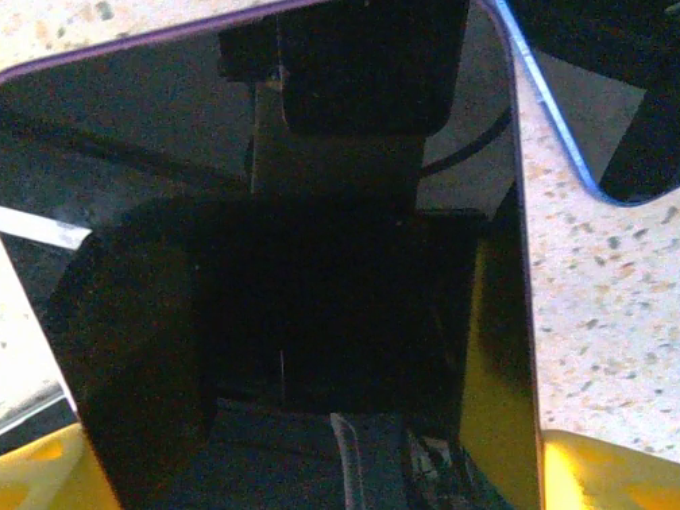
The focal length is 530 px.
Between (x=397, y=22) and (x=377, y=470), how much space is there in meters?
0.067

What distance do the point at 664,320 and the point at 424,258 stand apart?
0.339 ft

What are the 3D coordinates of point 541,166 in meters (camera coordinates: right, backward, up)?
(0.051, -0.137, 0.023)

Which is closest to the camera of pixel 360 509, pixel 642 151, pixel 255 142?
pixel 255 142

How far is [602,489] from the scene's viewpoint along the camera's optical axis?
7.0cm

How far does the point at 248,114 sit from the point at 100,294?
0.110ft

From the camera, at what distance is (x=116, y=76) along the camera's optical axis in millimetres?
65

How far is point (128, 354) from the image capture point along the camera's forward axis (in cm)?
7.8

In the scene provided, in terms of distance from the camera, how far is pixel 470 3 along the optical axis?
62mm

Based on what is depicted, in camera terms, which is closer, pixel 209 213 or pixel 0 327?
pixel 209 213

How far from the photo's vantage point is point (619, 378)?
14.6 centimetres

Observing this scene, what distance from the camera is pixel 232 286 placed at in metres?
0.075

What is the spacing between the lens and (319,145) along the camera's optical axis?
0.068 meters

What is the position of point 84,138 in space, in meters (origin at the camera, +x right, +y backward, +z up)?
(-0.033, -0.067, 0.015)

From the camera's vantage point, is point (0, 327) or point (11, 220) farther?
point (0, 327)

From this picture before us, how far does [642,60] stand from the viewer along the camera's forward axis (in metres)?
0.124

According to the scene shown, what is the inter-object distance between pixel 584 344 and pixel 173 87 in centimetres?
12.6

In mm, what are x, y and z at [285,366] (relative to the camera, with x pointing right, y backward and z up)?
(-8, -80, -17)

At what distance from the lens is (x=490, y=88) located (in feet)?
0.218

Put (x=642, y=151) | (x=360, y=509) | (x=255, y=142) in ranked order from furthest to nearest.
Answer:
(x=642, y=151) → (x=360, y=509) → (x=255, y=142)

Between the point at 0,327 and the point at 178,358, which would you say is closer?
the point at 178,358

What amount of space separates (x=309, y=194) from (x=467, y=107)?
23 millimetres

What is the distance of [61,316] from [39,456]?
0.023 metres
